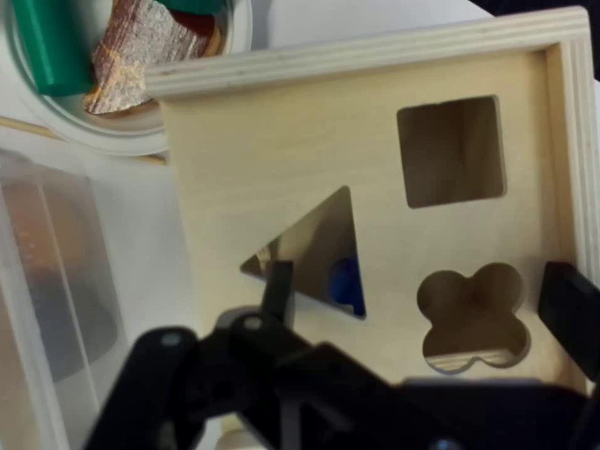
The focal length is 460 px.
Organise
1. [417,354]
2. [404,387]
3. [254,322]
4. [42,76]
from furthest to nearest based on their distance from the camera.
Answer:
[42,76], [417,354], [254,322], [404,387]

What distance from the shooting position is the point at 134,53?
0.27 m

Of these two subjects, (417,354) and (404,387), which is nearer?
(404,387)

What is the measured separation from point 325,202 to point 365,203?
0.01 metres

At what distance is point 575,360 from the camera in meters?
0.13

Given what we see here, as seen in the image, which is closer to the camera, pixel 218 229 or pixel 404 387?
pixel 404 387

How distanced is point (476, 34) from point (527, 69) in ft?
0.07

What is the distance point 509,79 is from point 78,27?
24.2cm

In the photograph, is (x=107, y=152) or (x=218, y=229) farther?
(x=107, y=152)

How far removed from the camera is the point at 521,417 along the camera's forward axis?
8.4 centimetres

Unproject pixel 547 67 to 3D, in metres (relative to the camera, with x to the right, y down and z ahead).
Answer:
(0.076, -0.049, 0.137)

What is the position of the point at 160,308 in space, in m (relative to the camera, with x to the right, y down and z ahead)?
(-0.090, 0.054, 0.305)

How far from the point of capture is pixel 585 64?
0.13m

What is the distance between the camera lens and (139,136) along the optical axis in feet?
0.91

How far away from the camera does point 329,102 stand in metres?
0.14

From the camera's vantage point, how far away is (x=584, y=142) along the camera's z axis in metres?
0.13

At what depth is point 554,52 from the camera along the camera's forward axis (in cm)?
13.3

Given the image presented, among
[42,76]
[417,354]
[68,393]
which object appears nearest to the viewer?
[417,354]

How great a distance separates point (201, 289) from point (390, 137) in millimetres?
81

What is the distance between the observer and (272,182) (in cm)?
15.1

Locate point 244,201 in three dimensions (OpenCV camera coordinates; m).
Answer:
(-0.018, -0.008, 0.153)

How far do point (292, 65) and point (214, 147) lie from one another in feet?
0.12

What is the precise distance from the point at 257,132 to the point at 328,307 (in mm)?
63
